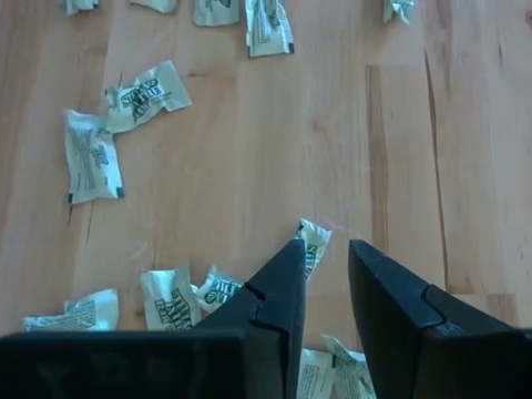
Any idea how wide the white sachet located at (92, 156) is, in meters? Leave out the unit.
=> 0.030
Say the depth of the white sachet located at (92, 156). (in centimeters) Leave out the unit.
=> 21.8
